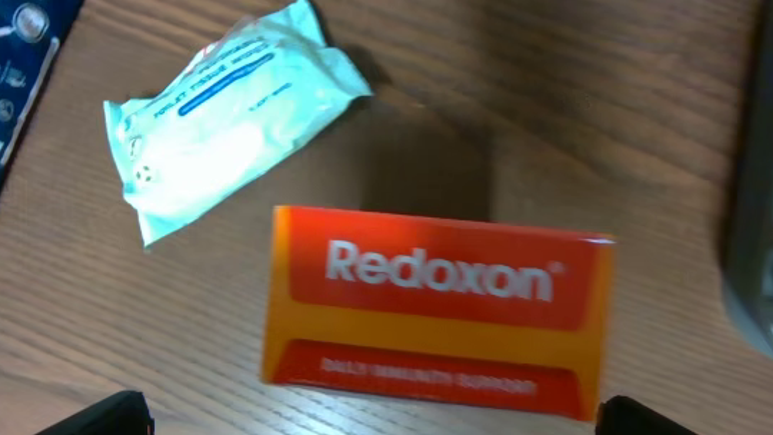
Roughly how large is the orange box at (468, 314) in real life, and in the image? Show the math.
Physical size: about 6.7 cm
Edges: (269, 294), (604, 328)
Size in the image = sqrt((604 - 269)^2 + (328 - 294)^2) = 337 px
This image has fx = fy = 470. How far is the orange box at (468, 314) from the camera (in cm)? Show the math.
Distance = focal length * physical size / size in the image = 470 * 6.7 / 337 = 9.3 cm
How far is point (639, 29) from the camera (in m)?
0.23
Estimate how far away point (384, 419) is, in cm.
23.4
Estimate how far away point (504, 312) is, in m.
0.09
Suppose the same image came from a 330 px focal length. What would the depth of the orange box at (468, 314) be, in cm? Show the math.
Distance = focal length * physical size / size in the image = 330 * 6.7 / 337 = 6.6 cm
